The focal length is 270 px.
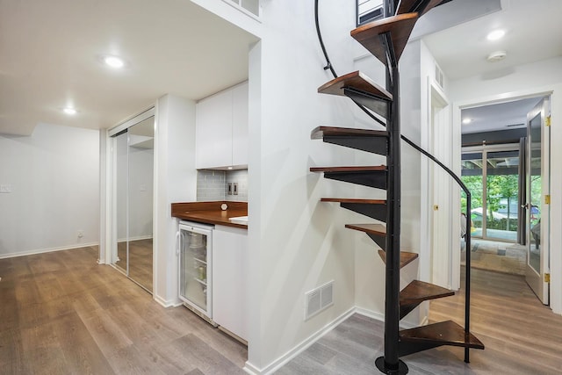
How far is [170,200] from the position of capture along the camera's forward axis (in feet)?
9.07

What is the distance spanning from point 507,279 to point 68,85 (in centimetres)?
544

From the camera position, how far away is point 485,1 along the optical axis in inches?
80.0

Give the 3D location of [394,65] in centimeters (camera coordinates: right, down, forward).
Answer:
(69, -74, 164)

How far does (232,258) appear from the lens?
2066 millimetres

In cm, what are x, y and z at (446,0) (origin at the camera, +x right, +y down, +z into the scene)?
(132, -150, 217)

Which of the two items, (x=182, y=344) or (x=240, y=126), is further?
(x=240, y=126)

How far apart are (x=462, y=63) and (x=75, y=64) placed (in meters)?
3.53

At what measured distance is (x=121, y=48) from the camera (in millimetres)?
1899

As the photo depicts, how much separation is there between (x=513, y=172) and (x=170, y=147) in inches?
289

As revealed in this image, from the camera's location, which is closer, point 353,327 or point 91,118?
point 353,327

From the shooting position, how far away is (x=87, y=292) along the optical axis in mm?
3125

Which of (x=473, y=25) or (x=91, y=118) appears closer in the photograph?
(x=473, y=25)

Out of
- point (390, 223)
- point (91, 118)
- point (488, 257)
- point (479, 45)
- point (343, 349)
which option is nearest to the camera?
point (390, 223)

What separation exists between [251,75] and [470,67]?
2.48 metres

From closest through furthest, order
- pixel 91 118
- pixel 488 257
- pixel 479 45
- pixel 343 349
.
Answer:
pixel 343 349 < pixel 479 45 < pixel 91 118 < pixel 488 257

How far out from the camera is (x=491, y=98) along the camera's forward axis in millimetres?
2926

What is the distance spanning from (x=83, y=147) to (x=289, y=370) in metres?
5.77

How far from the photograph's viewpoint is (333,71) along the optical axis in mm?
2125

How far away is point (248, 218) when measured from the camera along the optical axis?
1804mm

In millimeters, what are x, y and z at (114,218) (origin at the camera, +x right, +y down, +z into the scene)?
(-2503, 462, 4078)

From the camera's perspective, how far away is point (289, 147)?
1930 millimetres

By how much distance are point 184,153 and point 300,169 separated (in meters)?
1.48
